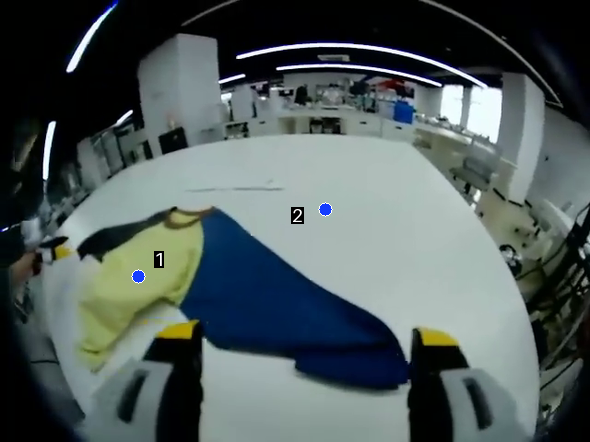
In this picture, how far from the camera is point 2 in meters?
0.337
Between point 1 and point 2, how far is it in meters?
0.344
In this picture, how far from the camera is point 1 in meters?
0.226
